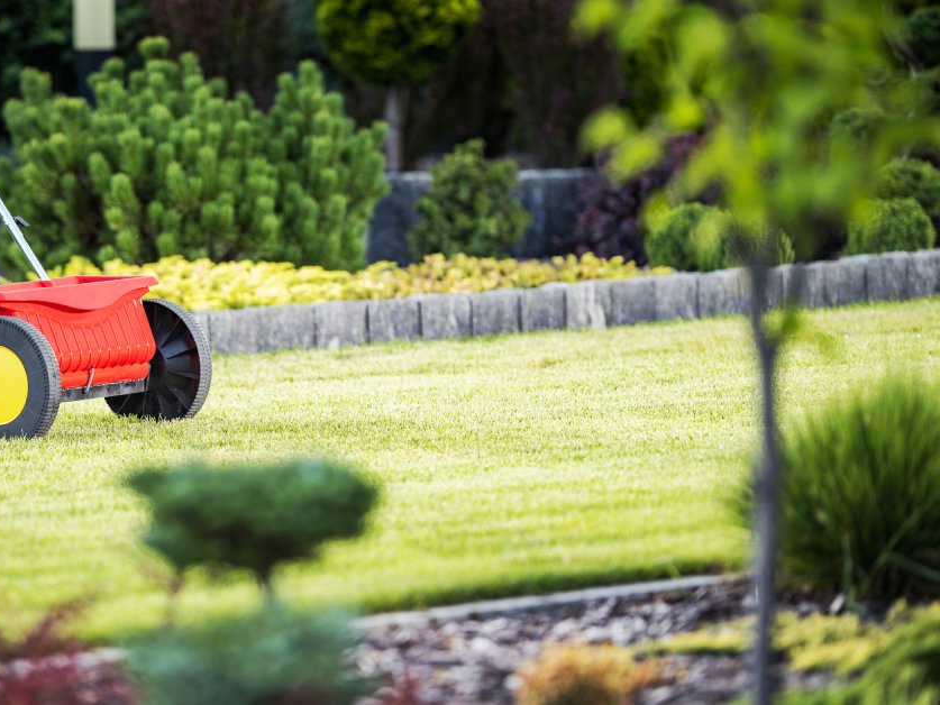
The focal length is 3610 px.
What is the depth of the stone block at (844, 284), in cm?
1743.7
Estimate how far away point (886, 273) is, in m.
17.578
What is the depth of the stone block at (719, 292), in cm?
1695.3
